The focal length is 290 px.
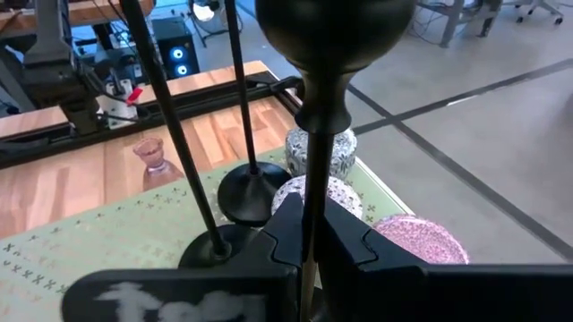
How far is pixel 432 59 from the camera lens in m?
2.593

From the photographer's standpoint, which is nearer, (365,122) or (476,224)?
(476,224)

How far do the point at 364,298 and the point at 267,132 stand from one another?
497 millimetres

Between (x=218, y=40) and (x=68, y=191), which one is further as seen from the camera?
(x=218, y=40)

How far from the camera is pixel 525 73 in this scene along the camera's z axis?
2.356 metres

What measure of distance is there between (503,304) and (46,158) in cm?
65.0

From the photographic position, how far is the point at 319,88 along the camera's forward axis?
0.067m

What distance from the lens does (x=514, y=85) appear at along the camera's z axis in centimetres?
222.4

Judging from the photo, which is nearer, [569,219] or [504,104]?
[569,219]

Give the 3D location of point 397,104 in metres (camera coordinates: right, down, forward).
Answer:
(0.817, -0.403, 2.100)

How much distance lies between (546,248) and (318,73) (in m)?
1.690

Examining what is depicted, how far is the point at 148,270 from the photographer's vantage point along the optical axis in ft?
0.117

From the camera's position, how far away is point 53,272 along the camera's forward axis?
0.209 m

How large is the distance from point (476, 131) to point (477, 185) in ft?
1.675

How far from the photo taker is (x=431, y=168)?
1.625 m

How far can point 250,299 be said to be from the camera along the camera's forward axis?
0.036 m

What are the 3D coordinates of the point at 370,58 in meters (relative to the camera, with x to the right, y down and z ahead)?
(0.019, -0.022, 0.064)

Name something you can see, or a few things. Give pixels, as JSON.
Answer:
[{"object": "black candlestick", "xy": [312, 132]}]
